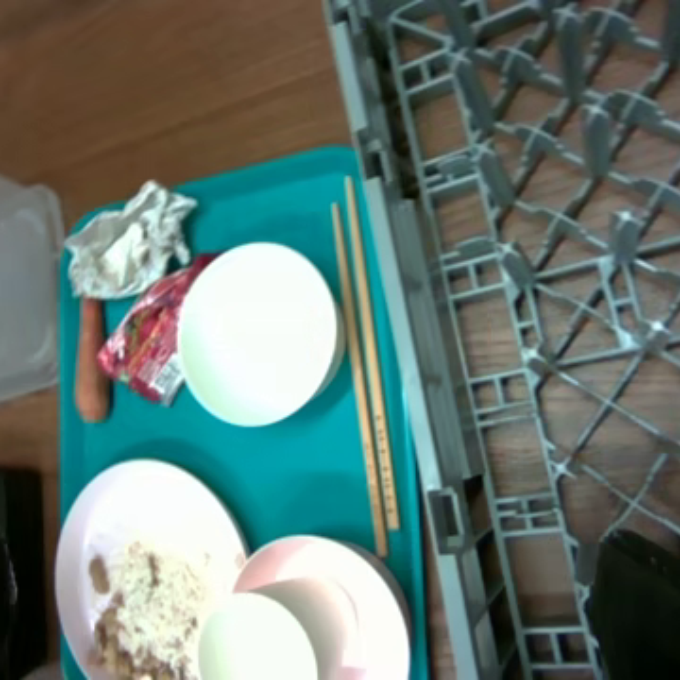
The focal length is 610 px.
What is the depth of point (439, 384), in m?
0.32
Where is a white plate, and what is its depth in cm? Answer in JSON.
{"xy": [148, 503], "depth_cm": 47.1}
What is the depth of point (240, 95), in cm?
48.9
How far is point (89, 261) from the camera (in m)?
0.48
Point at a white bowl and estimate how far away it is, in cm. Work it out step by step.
Pixel: (261, 327)
Opposite edges: (219, 258), (295, 410)
Span in the image = √((295 - 219)² + (410 - 258)²) = 170 px
Physical span ≈ 11.6 cm
Distance = focal length × physical span / span in the image = 610 × 11.6 / 170 = 41.6 cm
